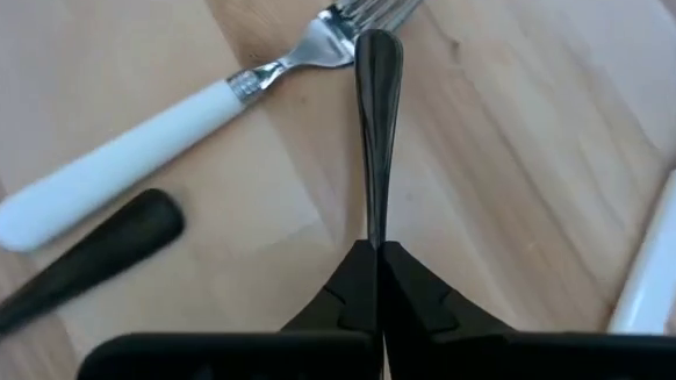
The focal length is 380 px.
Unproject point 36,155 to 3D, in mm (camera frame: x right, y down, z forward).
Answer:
(-100, -12, 124)

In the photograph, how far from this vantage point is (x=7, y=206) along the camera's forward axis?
114mm

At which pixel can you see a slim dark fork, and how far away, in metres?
(378,81), 0.129 metres

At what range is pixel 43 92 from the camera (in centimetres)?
12.8

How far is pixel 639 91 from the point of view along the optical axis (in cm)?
14.8

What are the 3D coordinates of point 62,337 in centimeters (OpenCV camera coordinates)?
(-8.4, 4.5, 11.3)

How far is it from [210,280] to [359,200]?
2.18 inches

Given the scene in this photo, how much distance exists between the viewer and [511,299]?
12.7 cm

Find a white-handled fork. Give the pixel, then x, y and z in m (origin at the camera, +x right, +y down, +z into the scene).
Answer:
(138,157), at (-0.064, -0.010, 0.121)

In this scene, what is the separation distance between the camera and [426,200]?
0.132 meters

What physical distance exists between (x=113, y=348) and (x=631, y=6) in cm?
20.9

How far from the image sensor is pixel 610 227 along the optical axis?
0.445ft

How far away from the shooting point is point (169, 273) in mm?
120

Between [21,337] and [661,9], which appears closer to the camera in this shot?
[21,337]

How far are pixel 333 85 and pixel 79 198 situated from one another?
92 millimetres

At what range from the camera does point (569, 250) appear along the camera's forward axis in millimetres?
133

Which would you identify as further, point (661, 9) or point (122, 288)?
point (661, 9)
